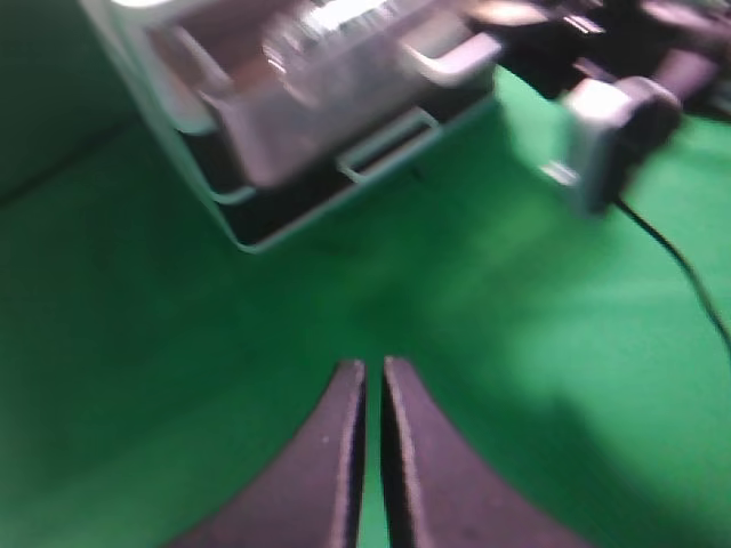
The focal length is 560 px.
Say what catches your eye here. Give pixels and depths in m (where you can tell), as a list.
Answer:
- drawer [344, 103]: 0.466 m
- black cable [663, 240]

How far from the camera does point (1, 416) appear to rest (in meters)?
0.50

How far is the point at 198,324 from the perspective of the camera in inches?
20.91

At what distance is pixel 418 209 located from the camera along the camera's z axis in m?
0.58

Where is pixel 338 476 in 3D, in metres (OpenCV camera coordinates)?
(-0.004, 0.029, 0.075)

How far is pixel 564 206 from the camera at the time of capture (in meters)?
0.57

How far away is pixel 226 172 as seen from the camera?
1.499 feet

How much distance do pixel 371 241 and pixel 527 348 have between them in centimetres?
18.0

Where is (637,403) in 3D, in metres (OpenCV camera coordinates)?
(0.230, 0.125, 0.479)

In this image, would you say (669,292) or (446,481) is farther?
(669,292)

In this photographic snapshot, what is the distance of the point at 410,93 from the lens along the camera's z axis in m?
0.52

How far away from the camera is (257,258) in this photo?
56.1 centimetres

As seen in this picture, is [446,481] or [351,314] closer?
[446,481]

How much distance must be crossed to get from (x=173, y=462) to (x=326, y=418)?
440 millimetres

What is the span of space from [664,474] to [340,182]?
1.243ft

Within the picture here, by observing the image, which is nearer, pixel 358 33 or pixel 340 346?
pixel 358 33

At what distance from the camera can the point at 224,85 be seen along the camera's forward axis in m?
0.37

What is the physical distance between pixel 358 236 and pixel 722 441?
35.9cm
